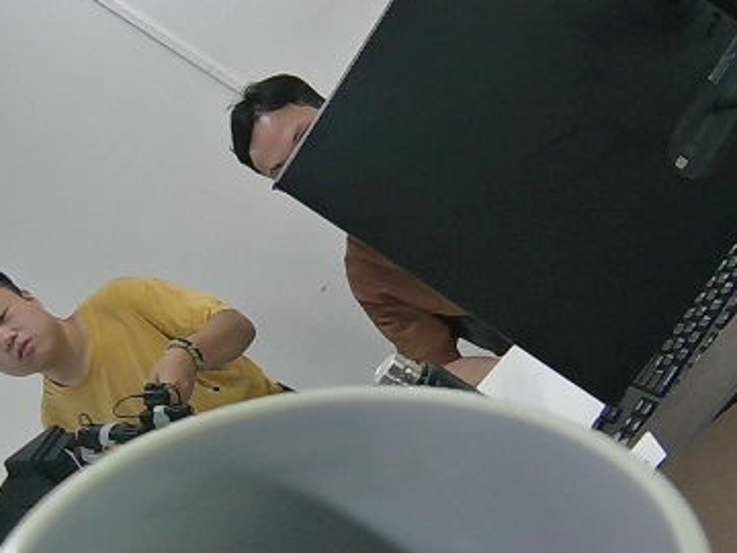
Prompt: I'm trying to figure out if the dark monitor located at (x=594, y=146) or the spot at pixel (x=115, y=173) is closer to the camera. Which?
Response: the dark monitor located at (x=594, y=146)

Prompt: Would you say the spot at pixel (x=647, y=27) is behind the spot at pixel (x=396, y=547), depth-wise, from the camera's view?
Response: yes

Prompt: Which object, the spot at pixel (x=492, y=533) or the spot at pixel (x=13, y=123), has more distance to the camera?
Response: the spot at pixel (x=13, y=123)

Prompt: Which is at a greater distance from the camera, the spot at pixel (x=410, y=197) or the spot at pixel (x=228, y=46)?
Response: the spot at pixel (x=228, y=46)

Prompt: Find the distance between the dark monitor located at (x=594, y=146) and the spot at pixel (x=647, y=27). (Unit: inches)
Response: 3.6 inches

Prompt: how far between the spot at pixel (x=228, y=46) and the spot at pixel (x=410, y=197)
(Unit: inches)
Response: 76.8 inches

